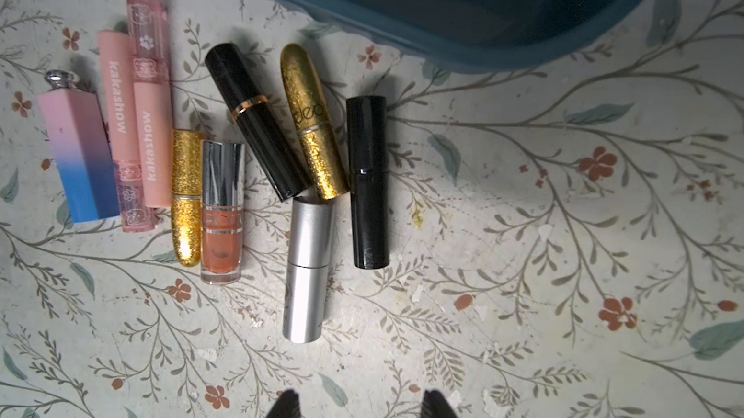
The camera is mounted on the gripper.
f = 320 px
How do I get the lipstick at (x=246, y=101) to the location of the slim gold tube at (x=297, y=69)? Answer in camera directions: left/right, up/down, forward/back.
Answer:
2.7 cm to the right; 1.3 cm up; 0.4 cm back
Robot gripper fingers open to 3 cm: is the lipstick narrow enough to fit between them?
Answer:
Yes
